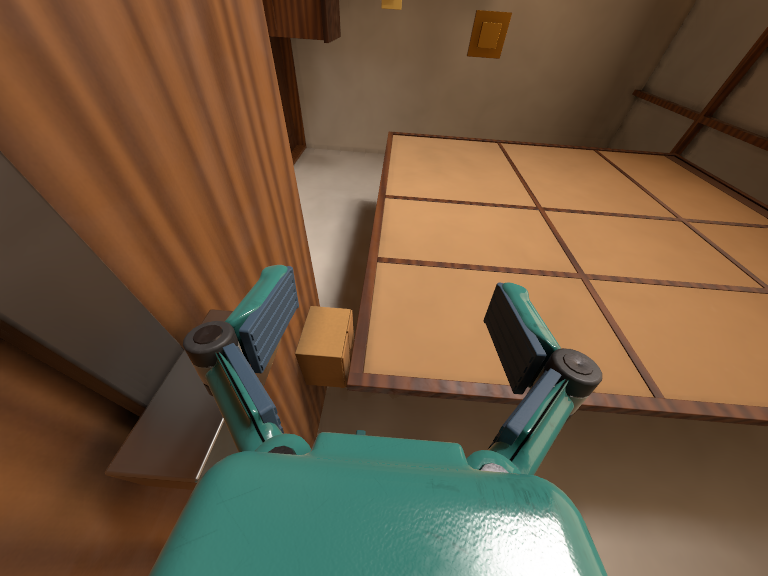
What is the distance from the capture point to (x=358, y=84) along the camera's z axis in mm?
2361

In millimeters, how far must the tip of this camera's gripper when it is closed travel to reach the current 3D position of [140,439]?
171

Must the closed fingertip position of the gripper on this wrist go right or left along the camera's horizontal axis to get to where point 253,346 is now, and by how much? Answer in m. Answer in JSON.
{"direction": "left", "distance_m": 0.052}

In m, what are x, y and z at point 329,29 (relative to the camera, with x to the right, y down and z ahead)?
(-0.340, -1.612, 1.696)

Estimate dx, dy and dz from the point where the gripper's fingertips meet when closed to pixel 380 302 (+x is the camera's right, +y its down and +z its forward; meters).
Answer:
(-0.014, 0.036, 0.594)

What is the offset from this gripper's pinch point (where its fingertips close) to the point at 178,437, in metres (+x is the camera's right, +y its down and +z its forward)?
(-0.126, 0.086, 0.024)

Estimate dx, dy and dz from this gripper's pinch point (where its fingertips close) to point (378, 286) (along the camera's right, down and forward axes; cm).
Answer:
(-2.0, -0.7, 63.4)

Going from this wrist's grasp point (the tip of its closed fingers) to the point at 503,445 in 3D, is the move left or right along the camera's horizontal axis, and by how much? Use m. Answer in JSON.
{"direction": "right", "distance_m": 0.028}

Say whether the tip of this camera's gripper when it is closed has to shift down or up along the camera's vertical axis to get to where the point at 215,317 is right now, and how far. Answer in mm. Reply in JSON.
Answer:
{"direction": "down", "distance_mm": 21}

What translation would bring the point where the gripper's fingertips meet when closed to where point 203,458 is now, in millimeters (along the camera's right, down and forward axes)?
(-107, 94, 18)

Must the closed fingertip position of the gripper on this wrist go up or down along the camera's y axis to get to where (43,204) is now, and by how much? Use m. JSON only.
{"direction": "up", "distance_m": 0.038}

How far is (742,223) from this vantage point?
1.11 meters

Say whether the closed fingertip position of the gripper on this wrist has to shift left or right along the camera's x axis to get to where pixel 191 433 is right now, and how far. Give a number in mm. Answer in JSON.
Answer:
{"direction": "left", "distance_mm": 119}

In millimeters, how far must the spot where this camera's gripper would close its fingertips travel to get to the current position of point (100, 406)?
190

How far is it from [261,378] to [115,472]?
0.291ft

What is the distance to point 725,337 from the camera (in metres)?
0.71

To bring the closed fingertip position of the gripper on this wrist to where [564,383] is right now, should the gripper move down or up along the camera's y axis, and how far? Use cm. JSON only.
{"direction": "down", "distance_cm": 2.7}

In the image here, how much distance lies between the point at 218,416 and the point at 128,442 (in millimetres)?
47

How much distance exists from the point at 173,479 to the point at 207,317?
11.2 centimetres

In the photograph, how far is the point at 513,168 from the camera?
4.537 ft
